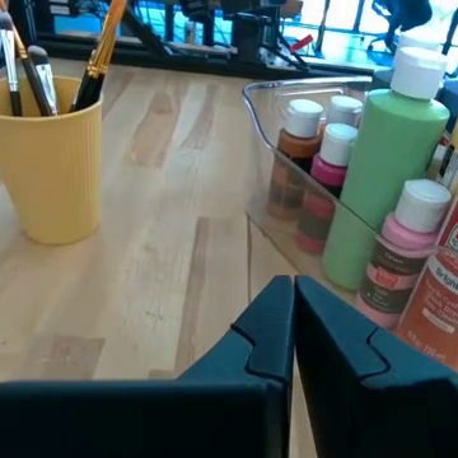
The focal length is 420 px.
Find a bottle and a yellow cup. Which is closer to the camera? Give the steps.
Bottle: pixel (405, 118), depth ≈ 22.9 cm
Yellow cup: pixel (45, 148), depth ≈ 25.9 cm
Depths: 22.9 < 25.9
Answer: bottle
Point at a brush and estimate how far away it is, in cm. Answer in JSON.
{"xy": [37, 52], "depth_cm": 29.2}
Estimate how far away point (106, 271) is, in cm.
29.9
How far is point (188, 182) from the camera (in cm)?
41.0
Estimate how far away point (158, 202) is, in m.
0.376
